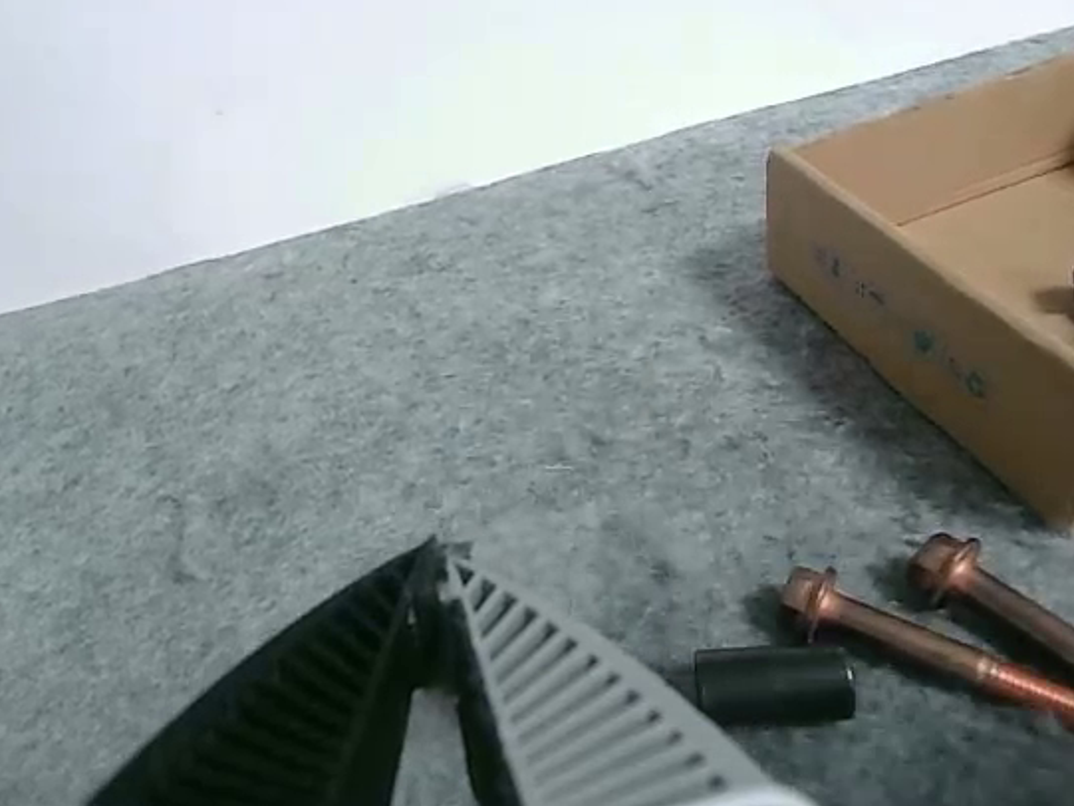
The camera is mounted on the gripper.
For the sleeve, the width is 1.7 cm.
Lengthwise, the sleeve comes in at around 3.4 cm.
